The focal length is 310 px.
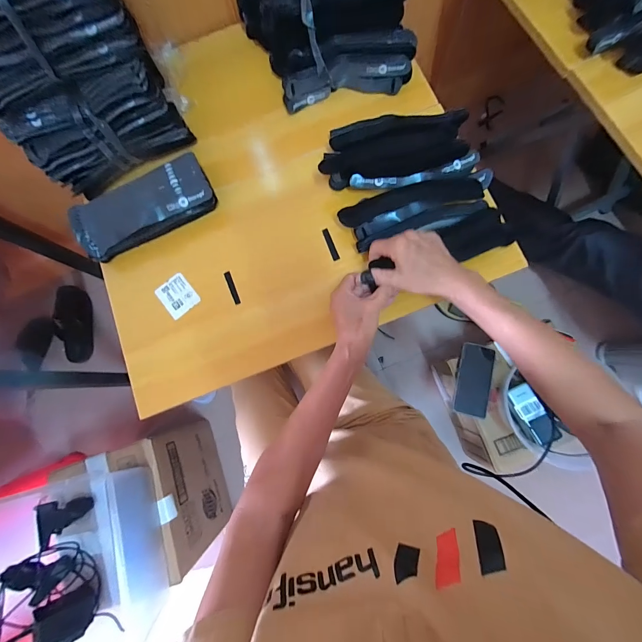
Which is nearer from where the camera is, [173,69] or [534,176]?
[173,69]

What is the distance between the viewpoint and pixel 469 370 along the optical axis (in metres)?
0.727

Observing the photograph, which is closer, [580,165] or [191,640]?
[191,640]

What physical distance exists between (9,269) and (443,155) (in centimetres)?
114.1

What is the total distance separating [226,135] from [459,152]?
418 mm

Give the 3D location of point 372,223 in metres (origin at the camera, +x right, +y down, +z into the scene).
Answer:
(0.075, -0.142, 0.447)

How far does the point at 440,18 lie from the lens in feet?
2.339

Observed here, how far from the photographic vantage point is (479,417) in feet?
2.358

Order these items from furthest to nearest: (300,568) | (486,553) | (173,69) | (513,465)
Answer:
(513,465), (173,69), (300,568), (486,553)

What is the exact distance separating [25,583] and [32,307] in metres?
0.759

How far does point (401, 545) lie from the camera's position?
221 mm

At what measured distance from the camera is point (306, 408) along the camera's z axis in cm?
34.4

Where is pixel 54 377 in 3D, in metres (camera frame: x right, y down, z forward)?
(-0.929, 0.197, 1.072)

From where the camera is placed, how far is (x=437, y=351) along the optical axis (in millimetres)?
902

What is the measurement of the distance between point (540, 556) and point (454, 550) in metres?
0.050

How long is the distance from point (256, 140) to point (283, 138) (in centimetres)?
5.4

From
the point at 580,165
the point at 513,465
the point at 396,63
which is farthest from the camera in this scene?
the point at 580,165

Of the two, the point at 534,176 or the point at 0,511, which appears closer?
the point at 0,511

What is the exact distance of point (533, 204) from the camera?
784mm

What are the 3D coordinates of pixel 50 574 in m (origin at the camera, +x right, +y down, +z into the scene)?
(-0.512, 0.479, 0.582)

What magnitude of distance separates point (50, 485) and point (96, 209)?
1.933 feet

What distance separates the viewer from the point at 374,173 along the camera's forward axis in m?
0.446

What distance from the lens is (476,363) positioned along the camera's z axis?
72.3cm
